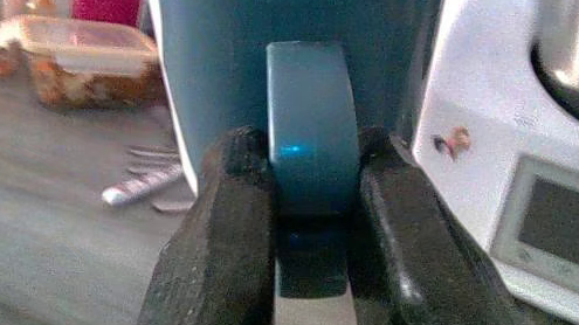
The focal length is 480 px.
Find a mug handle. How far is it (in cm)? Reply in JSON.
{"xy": [314, 150], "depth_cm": 7.7}
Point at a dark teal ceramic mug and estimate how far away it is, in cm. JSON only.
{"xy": [296, 4], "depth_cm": 9.1}
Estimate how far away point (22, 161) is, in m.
0.354
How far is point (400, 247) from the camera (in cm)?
6.2
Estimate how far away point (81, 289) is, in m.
0.245
